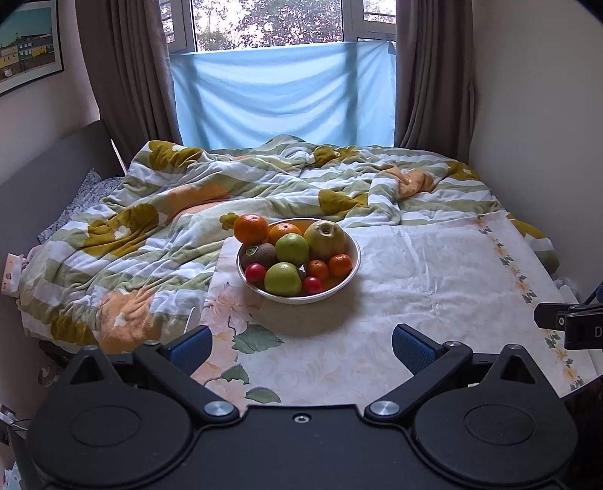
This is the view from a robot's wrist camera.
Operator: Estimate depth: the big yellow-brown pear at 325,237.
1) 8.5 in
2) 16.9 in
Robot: 2) 16.9 in
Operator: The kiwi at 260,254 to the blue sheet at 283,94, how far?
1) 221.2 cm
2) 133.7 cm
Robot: 2) 133.7 cm
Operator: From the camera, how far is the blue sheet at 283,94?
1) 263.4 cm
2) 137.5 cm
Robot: 2) 137.5 cm
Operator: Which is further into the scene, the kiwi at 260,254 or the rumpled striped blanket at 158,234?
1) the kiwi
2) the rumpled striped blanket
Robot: 2) the rumpled striped blanket
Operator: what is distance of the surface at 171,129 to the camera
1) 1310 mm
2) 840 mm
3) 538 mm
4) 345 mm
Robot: 1) 1310 mm
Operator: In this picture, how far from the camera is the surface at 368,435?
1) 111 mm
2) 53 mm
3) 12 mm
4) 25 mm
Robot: 2) 53 mm
